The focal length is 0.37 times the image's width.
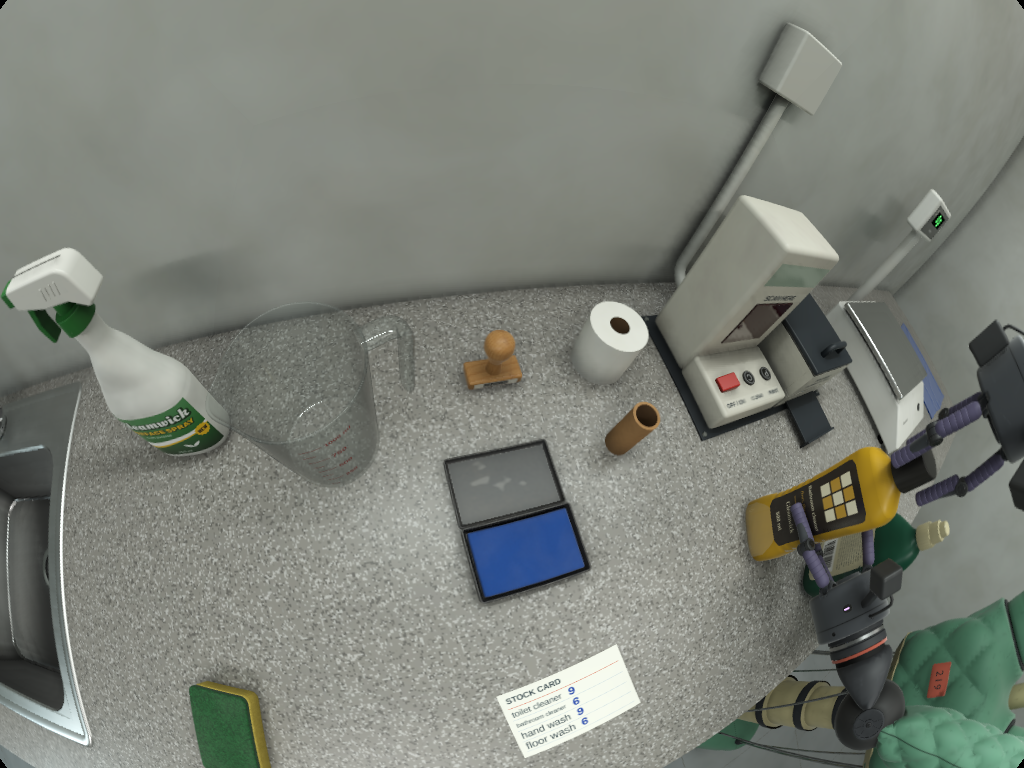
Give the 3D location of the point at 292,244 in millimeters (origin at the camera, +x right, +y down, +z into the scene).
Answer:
(-229, -145, 335)

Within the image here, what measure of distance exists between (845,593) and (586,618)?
25.9 centimetres

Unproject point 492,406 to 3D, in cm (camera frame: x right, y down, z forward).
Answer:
(-2.1, 2.5, 41.6)

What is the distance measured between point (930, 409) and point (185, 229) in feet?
5.493

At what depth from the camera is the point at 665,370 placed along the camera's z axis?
1.611 ft

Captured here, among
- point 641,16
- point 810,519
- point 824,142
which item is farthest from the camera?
point 824,142

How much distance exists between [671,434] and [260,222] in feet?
1.696

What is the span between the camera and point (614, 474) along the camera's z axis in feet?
1.317

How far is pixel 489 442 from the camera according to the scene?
395 millimetres

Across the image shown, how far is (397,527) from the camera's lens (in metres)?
0.333

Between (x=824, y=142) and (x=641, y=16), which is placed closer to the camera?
(x=641, y=16)

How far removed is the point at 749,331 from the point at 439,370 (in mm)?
398

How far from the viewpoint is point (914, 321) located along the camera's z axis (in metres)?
0.974

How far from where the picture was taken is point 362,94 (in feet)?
0.757

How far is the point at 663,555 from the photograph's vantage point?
1.188 feet

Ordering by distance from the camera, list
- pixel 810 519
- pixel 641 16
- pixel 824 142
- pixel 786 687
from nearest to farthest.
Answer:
pixel 641 16 → pixel 810 519 → pixel 824 142 → pixel 786 687

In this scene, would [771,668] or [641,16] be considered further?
[771,668]

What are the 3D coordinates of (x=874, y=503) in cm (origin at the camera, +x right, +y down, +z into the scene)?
(32.3, 10.7, 22.0)

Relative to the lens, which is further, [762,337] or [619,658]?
[762,337]

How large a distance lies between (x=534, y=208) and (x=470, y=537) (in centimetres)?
34.9

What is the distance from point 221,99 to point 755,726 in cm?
188.2

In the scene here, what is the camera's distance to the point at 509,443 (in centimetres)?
39.8

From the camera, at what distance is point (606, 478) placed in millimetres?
397
